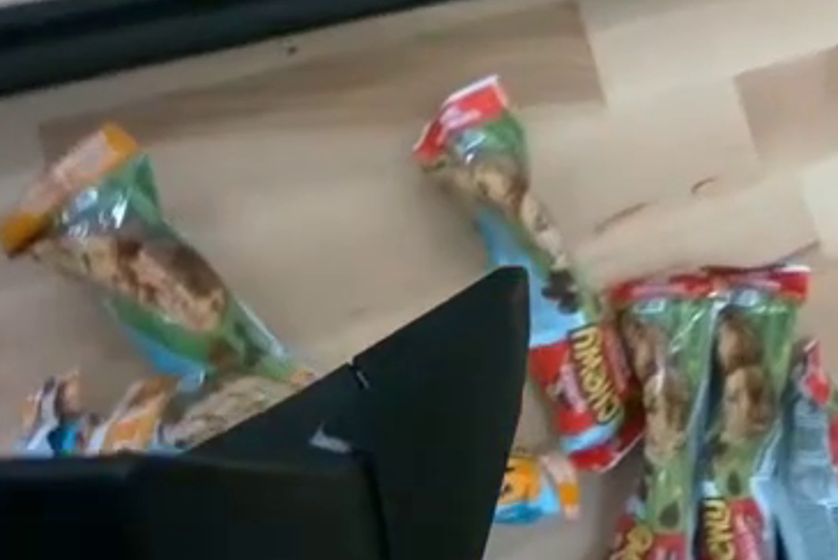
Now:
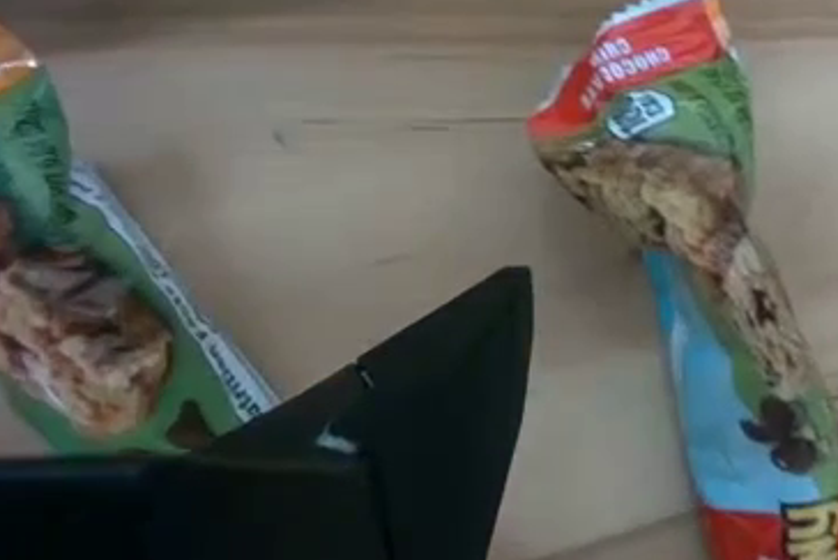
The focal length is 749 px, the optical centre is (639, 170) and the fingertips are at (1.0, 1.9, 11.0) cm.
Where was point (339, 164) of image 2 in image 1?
[302, 191]
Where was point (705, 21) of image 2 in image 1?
[496, 96]
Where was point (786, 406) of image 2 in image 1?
[561, 274]
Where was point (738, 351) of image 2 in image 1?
[532, 249]
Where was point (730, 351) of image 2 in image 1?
[529, 250]
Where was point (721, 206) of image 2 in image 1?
[514, 180]
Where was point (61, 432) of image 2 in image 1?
[177, 334]
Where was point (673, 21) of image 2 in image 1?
[479, 97]
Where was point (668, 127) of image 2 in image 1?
[484, 145]
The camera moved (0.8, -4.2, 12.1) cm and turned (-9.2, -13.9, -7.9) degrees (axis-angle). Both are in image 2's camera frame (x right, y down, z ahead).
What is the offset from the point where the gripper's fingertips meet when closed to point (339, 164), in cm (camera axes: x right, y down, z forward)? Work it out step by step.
Match in image 1: (302, 191)
Lens distortion: small
Corrected for the turn = (302, 191) rotated by (9.2, 13.9, 7.9) degrees = (508, 41)
Disparity in x = 508 - 339 = 169 px
Pixels from centre = 508 - 639 = -131 px
Depth = (focal length * move right - pixels from centre * move ahead) / disparity = (749 * 0.8 - (-131) * 12.1) / 169 = (599.2 - (-1585.1)) / 169 = 2184.3 / 169 = 12.9 cm
Right of the camera = (x - centre x) * depth / focal length = (339 - 639) * 12.9 / 749 = -5.2 cm
Down from the camera = (y - centre y) * depth / focal length = (164 - 170) * 12.9 / 749 = -0.1 cm
Offset = (right, down, depth) - fingertips = (-5.2, -0.1, 12.9) - (1.0, 1.9, 11.0) = (-6.2, -2.0, 1.9) cm
Between the fingers? no
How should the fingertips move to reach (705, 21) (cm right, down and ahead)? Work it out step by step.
Match in image 1: (496, 96)
Lens distortion: small
Corrected for the turn = (496, 96) rotated by (9.2, 13.9, 7.9) degrees = (698, -33)
Disparity in y = -33 - 21 = -54 px
Pixels from centre = -33 - 170 = -203 px
Depth = (focal length * move down - pixels from centre * move ahead) / disparity = (749 * (-4.2) - (-203) * 12.1) / (-54) = (-3145.8 - (-2456.3)) / (-54) = -689.5 / (-54) = 12.8 cm
Right of the camera = (x - centre x) * depth / focal length = (705 - 639) * 12.8 / 749 = 1.1 cm
Down from the camera = (y - centre y) * depth / focal length = (21 - 170) * 12.8 / 749 = -2.5 cm
Offset = (right, down, depth) - fingertips = (1.1, -2.5, 12.8) - (1.0, 1.9, 11.0) = (0.1, -4.4, 1.8) cm
Between the fingers? no
